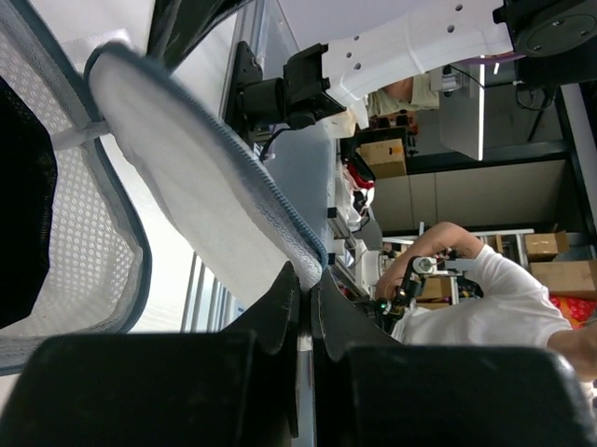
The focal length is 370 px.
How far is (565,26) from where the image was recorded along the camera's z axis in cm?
30.9

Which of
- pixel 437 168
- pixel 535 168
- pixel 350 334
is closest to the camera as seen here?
pixel 350 334

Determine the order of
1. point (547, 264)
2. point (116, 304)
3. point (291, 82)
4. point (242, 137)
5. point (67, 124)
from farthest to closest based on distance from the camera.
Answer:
1. point (547, 264)
2. point (242, 137)
3. point (291, 82)
4. point (116, 304)
5. point (67, 124)

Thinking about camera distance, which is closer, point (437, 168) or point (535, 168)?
point (535, 168)

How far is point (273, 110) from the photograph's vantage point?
0.489 m

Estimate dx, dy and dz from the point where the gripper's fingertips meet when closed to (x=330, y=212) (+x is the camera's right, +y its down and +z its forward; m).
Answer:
(0.072, -0.049, 0.821)

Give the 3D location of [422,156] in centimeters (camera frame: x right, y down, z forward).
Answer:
(140.8, -79.8, 430.9)

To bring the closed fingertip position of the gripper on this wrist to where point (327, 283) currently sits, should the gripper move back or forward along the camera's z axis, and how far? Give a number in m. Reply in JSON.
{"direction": "back", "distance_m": 0.035}

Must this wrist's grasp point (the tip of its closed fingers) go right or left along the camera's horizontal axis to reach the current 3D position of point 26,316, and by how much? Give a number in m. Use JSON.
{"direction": "left", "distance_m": 0.182}

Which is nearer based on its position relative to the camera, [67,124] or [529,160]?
[67,124]

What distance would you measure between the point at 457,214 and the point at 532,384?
14.959 feet

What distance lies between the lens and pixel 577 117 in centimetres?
330.0

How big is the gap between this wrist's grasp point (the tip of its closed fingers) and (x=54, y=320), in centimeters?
21.0

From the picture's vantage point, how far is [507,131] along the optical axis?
12.732 ft

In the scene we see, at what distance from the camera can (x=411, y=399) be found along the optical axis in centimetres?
3.0

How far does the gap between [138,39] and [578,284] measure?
3630 millimetres

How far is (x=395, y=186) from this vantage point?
4.386m

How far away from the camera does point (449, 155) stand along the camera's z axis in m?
4.111

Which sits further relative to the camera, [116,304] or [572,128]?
[572,128]

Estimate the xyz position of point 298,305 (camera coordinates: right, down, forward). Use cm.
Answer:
(-0.1, 2.3, 10.0)

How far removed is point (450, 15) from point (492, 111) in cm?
439.3

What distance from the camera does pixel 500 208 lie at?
3.964m

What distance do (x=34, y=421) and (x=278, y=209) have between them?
9.3 cm

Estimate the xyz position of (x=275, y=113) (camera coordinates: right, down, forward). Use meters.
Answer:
(-0.037, -0.150, 0.492)

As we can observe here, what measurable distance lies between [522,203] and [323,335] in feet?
14.508

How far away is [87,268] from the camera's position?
27.7 cm
